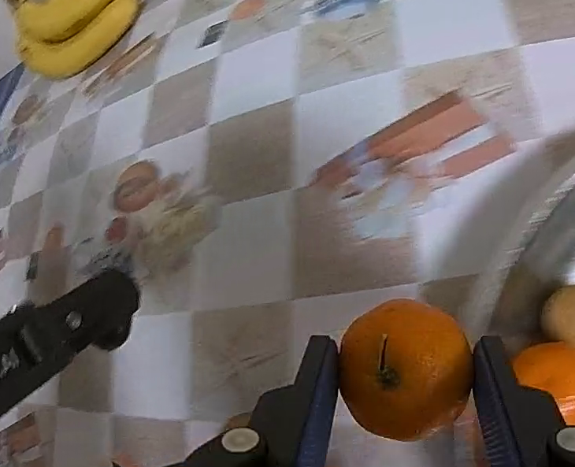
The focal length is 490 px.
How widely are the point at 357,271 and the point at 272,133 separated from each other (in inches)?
4.16

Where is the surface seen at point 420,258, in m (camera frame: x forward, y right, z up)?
(0.215, 0.060, -0.012)

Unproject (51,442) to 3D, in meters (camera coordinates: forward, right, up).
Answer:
(0.304, -0.182, -0.149)

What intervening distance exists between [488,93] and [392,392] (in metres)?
0.178

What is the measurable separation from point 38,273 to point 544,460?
1.311 feet

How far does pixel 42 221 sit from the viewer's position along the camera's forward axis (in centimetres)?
39.6

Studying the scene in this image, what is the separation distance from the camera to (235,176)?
0.951ft

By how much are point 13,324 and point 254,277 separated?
16.3 centimetres

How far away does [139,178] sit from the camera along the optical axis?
33.9cm

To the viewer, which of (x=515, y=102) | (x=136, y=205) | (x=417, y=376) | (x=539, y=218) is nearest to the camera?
(x=417, y=376)

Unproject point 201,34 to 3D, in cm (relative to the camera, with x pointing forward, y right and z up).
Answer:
(36.8, -7.6, 15.9)

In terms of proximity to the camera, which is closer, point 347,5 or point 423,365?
point 423,365

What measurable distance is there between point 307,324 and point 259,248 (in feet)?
0.173

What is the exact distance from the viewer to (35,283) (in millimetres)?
371

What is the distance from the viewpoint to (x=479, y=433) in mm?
151

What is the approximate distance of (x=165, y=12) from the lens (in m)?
0.423

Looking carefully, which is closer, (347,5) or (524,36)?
(524,36)

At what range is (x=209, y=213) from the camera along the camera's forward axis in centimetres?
29.0

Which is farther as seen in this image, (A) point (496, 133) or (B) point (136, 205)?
(B) point (136, 205)

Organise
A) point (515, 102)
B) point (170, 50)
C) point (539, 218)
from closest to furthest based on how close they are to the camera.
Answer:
point (539, 218) → point (515, 102) → point (170, 50)

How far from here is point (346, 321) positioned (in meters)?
0.223

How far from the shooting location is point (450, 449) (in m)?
0.179

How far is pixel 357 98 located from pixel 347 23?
6.5 centimetres
